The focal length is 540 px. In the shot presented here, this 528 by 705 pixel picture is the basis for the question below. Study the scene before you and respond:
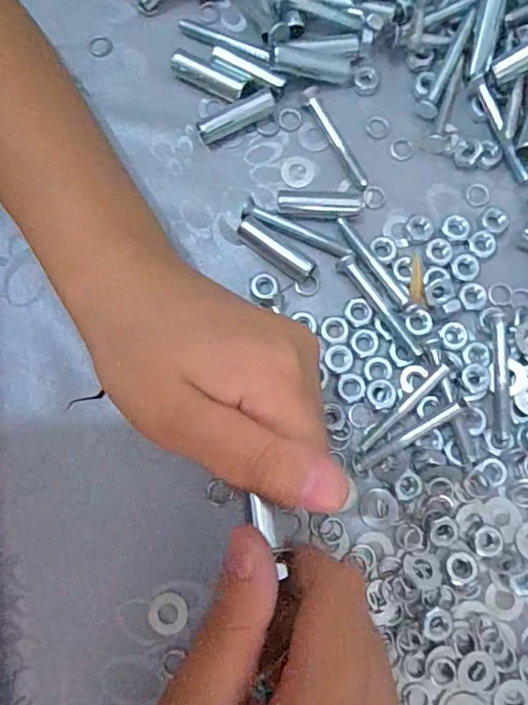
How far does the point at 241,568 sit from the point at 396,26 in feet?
0.870

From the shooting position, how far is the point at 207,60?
10.51 inches

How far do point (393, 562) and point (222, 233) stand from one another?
0.548ft

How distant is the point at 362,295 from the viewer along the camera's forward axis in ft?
0.820

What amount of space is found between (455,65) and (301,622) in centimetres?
26.0

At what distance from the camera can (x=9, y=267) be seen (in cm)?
25.5

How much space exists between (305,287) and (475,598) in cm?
15.4

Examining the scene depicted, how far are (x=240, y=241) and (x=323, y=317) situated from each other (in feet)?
0.177

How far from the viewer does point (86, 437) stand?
24.1 cm

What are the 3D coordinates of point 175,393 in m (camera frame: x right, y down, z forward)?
(-0.028, 0.013, 0.167)

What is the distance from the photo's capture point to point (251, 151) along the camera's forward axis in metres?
0.267

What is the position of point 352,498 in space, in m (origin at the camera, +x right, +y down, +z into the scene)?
(0.039, 0.064, 0.237)

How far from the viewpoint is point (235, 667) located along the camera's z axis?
146 millimetres

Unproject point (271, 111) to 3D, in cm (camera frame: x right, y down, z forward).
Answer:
(0.4, -11.9, 26.6)

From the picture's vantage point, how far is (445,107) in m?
0.266

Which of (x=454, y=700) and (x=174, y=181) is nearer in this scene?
(x=454, y=700)

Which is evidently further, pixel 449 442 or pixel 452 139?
pixel 452 139

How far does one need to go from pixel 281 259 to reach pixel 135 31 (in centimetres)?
14.7

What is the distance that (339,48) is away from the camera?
10.56 inches

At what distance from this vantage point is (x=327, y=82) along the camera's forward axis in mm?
269

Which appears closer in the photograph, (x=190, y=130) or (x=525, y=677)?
(x=525, y=677)
